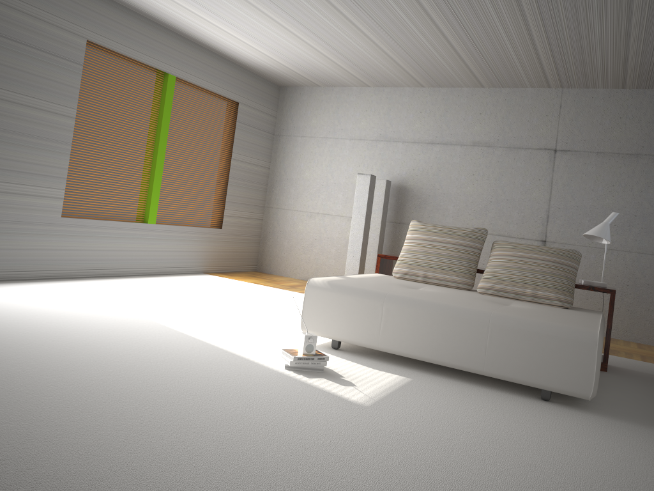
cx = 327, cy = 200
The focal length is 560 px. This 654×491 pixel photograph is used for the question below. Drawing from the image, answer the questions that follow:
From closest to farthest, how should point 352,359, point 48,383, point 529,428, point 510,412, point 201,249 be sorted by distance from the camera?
point 48,383 < point 529,428 < point 510,412 < point 352,359 < point 201,249

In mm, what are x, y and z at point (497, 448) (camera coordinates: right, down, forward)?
(831, 1210, 2756)

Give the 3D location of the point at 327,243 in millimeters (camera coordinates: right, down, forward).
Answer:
(15, 686, 8896)

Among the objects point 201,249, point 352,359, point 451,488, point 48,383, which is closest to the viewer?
point 451,488

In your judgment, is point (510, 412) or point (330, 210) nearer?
point (510, 412)

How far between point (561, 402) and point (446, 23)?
3.76 metres

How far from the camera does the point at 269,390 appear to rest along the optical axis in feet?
10.5

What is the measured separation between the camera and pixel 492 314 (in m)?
3.87

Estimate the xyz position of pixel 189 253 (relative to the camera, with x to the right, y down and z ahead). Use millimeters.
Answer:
(-1929, 745, 7914)

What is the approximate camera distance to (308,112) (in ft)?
30.4

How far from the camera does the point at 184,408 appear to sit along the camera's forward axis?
9.01 ft

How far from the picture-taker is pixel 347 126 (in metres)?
8.93

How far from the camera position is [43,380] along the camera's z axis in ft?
9.50

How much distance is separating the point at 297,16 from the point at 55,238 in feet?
11.5

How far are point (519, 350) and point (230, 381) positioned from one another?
1897 millimetres

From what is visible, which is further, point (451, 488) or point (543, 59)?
point (543, 59)

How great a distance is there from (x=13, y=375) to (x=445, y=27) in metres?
4.93

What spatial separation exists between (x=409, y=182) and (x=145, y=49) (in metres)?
4.07

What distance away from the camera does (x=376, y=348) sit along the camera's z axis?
4.21 meters

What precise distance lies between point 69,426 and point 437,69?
20.4 feet

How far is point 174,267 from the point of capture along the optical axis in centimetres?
767

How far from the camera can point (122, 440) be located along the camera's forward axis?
230 centimetres

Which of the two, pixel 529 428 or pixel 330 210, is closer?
pixel 529 428
